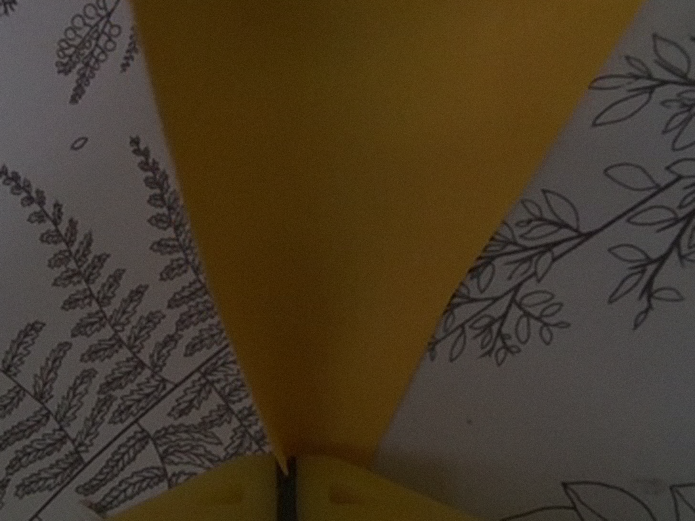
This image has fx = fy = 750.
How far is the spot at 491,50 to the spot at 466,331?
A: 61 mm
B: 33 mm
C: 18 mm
B
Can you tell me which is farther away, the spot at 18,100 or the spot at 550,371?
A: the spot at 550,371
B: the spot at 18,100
B
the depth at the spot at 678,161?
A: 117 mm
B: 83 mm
B
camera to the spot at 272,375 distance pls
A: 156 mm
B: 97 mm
B
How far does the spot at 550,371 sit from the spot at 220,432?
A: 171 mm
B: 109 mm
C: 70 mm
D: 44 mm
D
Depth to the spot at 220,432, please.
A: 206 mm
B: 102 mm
B
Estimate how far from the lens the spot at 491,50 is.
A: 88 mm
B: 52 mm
A
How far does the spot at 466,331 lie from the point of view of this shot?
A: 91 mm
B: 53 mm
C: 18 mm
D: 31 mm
A
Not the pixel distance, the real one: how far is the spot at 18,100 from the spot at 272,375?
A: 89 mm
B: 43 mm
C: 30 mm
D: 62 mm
D
